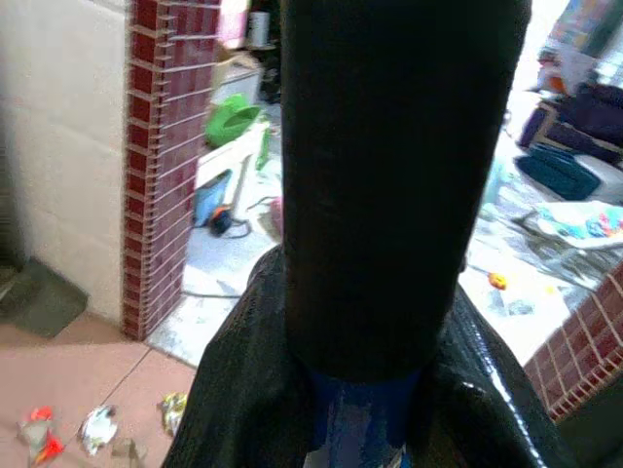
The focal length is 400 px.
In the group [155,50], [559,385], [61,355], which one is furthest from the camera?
[61,355]

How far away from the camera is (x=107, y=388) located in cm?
87.2

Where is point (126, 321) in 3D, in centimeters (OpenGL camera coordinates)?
(-45.3, -22.8, -96.4)

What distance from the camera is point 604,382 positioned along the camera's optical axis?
66.0 centimetres

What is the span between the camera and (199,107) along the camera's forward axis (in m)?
0.78

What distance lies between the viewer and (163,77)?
62.5 centimetres

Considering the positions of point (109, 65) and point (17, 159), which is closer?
point (109, 65)

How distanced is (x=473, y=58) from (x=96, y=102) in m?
0.78

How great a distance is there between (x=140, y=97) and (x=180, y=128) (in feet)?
0.35

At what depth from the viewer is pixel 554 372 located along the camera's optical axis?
78.6 centimetres

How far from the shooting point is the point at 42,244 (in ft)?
3.14

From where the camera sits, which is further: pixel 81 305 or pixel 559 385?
pixel 81 305

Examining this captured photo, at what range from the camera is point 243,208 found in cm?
145.5

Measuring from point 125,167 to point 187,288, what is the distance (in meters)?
0.51

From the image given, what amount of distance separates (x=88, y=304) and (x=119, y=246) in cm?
26.1

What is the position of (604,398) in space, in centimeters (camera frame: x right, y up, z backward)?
(50.1, -29.1, -67.3)

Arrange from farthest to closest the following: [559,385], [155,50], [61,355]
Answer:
[61,355]
[559,385]
[155,50]

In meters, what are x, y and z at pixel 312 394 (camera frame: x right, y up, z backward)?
(0.000, -0.026, -0.061)

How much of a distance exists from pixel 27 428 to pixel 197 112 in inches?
27.66

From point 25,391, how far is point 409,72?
1.05 meters

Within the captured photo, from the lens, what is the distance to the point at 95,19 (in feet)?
2.01

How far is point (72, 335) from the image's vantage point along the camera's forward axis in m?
0.94
